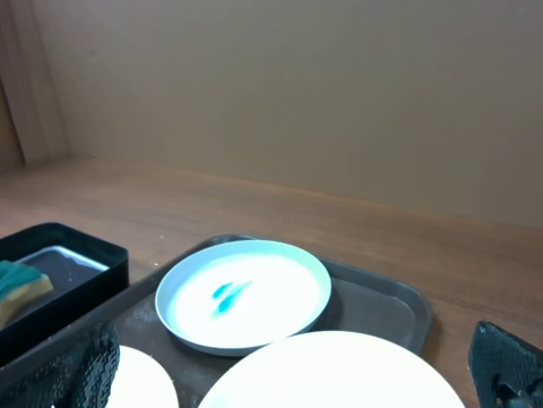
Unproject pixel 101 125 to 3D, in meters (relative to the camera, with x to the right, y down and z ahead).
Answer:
(-0.423, -0.197, 0.939)

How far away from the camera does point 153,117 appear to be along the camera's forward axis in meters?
0.838

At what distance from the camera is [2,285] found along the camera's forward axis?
0.408 metres

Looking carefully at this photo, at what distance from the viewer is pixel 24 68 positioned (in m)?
0.915

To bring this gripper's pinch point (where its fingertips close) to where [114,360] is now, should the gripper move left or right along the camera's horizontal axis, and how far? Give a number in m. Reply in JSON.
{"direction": "left", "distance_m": 0.046}

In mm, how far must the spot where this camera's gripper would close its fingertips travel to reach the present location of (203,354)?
280

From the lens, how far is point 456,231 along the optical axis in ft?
1.736

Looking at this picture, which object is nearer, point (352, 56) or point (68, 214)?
point (352, 56)

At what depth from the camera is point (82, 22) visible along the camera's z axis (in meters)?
0.841

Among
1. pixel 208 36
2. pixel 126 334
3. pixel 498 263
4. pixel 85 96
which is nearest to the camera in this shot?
pixel 126 334

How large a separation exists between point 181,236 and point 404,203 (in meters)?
0.369

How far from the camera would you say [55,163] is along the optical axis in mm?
928

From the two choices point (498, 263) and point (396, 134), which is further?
point (396, 134)

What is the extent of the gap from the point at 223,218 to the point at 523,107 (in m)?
0.469

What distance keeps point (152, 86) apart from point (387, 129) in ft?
1.689

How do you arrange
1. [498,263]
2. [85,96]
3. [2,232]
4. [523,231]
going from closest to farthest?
[498,263] → [523,231] → [2,232] → [85,96]

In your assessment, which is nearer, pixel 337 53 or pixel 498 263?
pixel 498 263

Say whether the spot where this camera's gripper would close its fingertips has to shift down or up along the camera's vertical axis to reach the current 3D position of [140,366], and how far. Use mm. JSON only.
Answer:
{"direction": "down", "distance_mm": 107}

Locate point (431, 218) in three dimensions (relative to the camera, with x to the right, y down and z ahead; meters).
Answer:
(0.258, 0.023, 0.575)

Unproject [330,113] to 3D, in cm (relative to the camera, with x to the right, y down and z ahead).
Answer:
(10.2, -15.4, 62.3)

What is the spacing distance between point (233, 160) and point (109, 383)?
68.7 cm

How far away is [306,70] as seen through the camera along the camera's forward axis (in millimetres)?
616

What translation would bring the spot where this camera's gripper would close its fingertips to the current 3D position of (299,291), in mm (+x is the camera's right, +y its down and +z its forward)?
(26, 64, 318)

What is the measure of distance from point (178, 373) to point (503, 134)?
1.679 feet

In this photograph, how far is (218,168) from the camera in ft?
2.611

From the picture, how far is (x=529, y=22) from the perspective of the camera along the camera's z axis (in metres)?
0.439

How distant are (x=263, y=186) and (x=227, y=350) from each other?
433 mm
